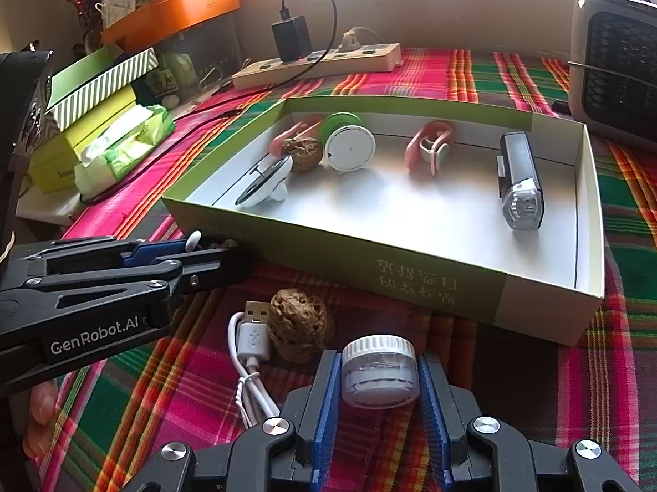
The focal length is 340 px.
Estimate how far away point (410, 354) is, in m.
0.11
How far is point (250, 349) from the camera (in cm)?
13.0
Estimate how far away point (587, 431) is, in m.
0.10
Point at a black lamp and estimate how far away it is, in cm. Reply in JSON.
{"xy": [520, 186], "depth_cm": 15.5}
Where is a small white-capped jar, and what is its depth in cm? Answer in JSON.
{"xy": [379, 379], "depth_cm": 10.5}
